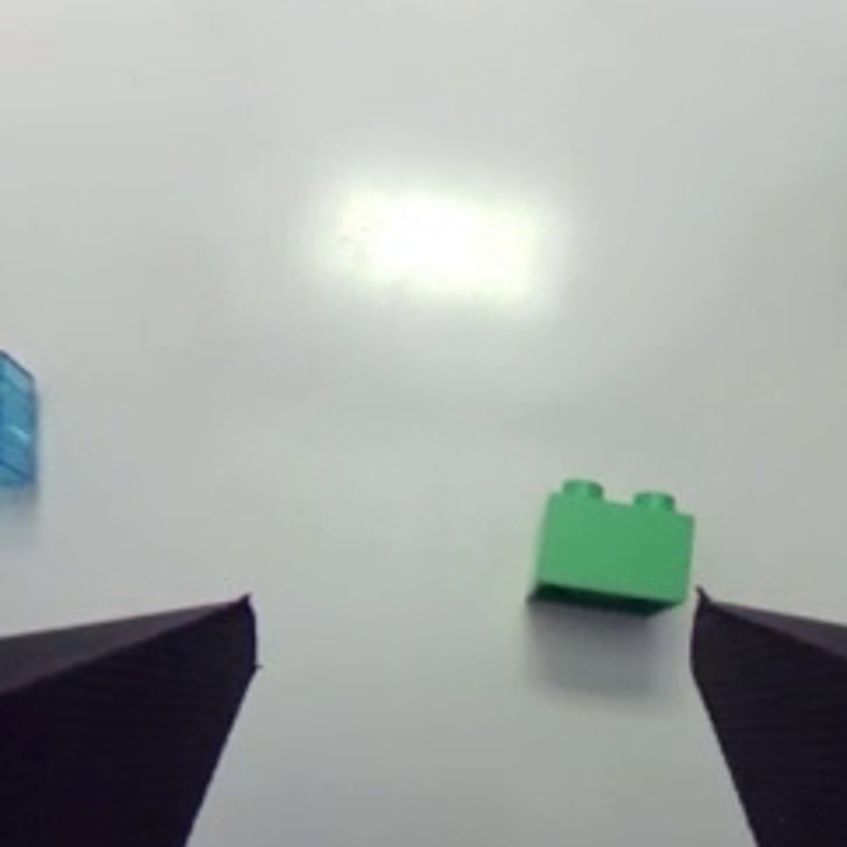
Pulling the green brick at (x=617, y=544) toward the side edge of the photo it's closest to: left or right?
Right
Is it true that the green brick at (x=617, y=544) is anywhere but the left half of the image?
Yes
